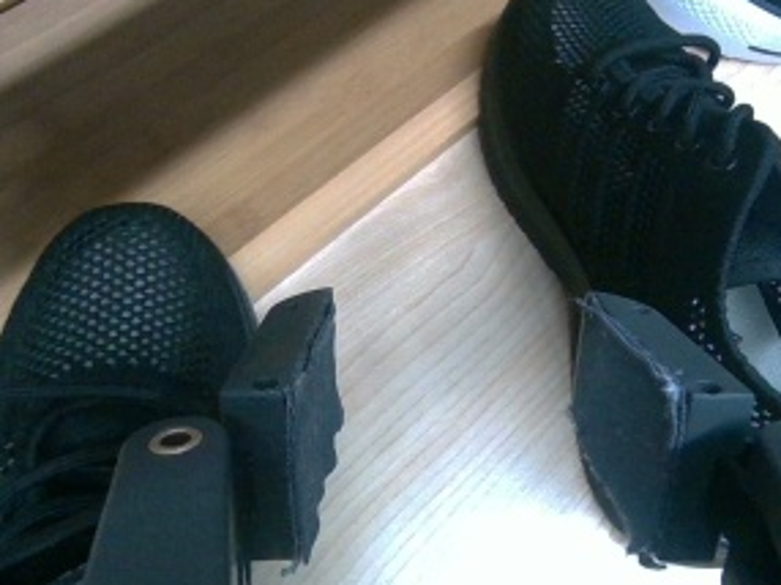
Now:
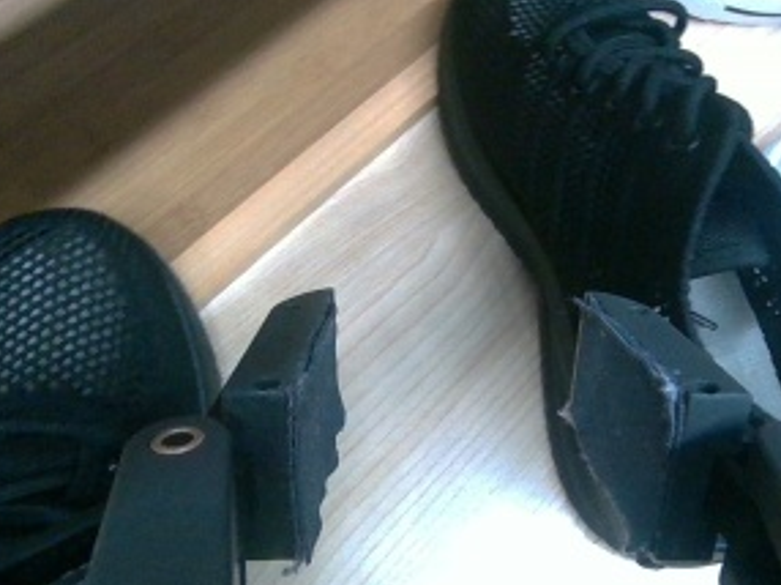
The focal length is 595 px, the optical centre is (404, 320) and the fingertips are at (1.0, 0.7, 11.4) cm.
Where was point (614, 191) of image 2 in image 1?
[654, 206]
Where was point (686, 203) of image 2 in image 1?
[723, 219]
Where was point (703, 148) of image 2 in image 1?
[740, 169]
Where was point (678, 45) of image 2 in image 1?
[711, 78]
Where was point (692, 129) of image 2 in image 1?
[730, 151]
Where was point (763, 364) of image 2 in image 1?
out of view
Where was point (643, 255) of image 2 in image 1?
[680, 267]
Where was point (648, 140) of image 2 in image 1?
[687, 160]
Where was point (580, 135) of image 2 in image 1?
[621, 155]
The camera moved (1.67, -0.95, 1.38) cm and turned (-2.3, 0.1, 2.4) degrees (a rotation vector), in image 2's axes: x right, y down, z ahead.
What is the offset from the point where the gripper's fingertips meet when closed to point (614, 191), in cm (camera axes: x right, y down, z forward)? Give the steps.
Match in image 1: (654, 206)
Lens distortion: small
Corrected for the turn = (654, 206) rotated by (2.3, -0.1, -2.4) degrees = (649, 171)
Shift in x = 649 - 614 = 35 px
Pixels from centre = 649 - 404 = 245 px
Depth = (focal length * move right - pixels from centre * move ahead) / shift = (595 * 1.67 - 245 * 1.38) / 35 = (993.65 - 338.1) / 35 = 655.55 / 35 = 18.7 cm
Right of the camera = (x - centre x) * depth / focal length = (614 - 404) * 18.7 / 595 = 6.6 cm
Down from the camera = (y - centre y) * depth / focal length = (191 - 320) * 18.7 / 595 = -4.1 cm
From the fingertips = (right, down, depth) - fingertips = (6.6, -4.1, 18.7) - (1.0, 0.7, 11.4) = (5.6, -4.8, 7.3) cm
Would closing now pinch that exact spot? no
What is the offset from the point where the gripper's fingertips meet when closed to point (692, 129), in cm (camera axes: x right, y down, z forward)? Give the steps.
Match in image 1: (730, 151)
Lens distortion: small
Corrected for the turn = (730, 151) rotated by (2.3, -0.1, -2.4) degrees = (725, 111)
Shift in x = 725 - 692 = 33 px
Pixels from centre = 725 - 404 = 321 px
Depth = (focal length * move right - pixels from centre * move ahead) / shift = (595 * 1.67 - 321 * 1.38) / 33 = (993.65 - 442.98) / 33 = 550.67 / 33 = 16.7 cm
Right of the camera = (x - centre x) * depth / focal length = (692 - 404) * 16.7 / 595 = 8.1 cm
Down from the camera = (y - centre y) * depth / focal length = (129 - 320) * 16.7 / 595 = -5.4 cm
From the fingertips = (right, down, depth) - fingertips = (8.1, -5.4, 16.7) - (1.0, 0.7, 11.4) = (7.1, -6.1, 5.3) cm
Would closing now pinch that exact spot? no
